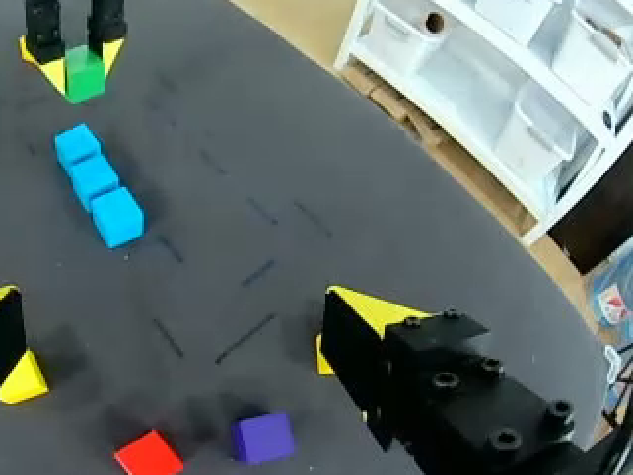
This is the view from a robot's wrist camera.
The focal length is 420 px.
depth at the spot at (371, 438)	11 inches.
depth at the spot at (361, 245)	15 inches.
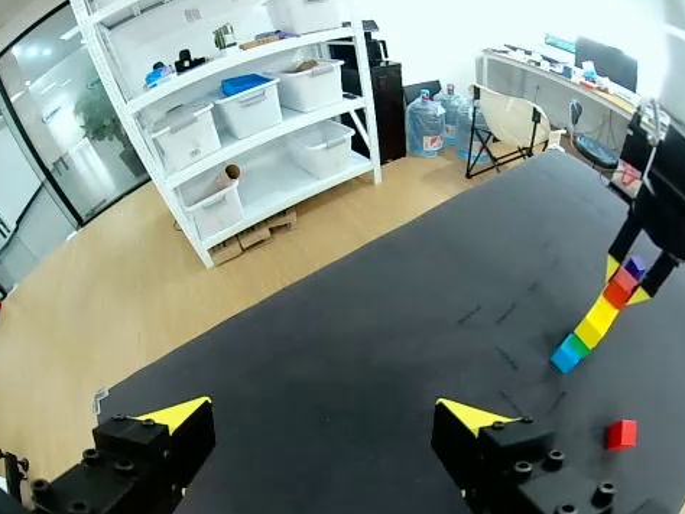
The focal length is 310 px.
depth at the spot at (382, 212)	66 inches.
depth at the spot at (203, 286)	58 inches.
